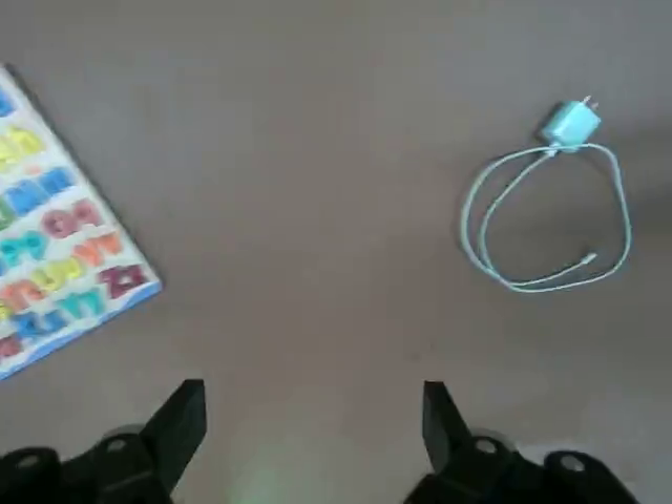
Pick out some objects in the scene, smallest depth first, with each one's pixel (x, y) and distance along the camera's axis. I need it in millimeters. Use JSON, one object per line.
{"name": "white charger with cable", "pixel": [569, 129], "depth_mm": 446}
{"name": "colorful alphabet puzzle board", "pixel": [67, 266], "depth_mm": 494}

